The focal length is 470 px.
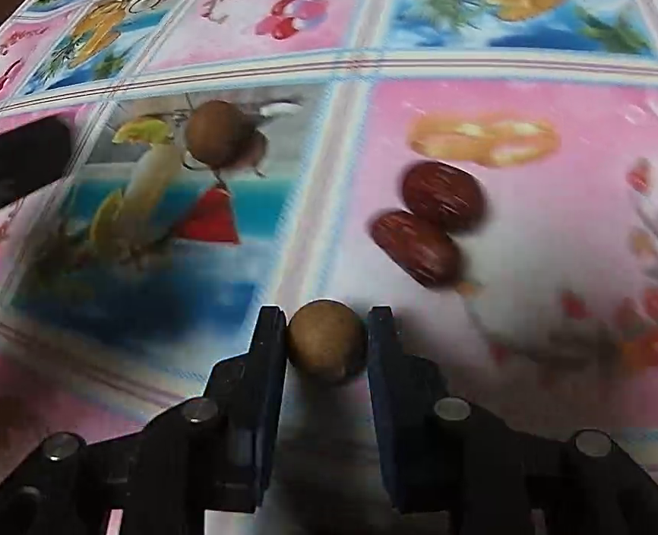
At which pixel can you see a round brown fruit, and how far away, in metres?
(327, 340), 0.112 metres

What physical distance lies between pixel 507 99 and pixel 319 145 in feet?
0.23

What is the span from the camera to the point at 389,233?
0.430 feet

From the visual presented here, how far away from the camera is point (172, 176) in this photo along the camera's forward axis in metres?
0.18

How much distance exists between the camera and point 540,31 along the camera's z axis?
0.17 meters

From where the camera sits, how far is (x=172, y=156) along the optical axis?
0.19m

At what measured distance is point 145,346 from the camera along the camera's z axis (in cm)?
14.6

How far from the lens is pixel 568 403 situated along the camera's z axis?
0.10m

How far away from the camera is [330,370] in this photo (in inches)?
4.44

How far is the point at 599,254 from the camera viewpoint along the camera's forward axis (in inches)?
4.70

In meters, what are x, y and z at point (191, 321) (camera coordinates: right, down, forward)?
(-0.044, 0.018, 0.146)

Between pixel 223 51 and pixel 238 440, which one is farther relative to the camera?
pixel 223 51

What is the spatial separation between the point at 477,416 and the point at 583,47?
15.9 centimetres

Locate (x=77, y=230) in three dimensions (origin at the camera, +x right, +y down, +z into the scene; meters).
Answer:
(-0.109, -0.013, 0.183)

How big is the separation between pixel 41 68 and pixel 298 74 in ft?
0.79

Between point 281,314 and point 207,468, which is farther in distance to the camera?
point 281,314

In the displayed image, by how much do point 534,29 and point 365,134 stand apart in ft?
0.30

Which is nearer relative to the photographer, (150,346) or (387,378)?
(387,378)
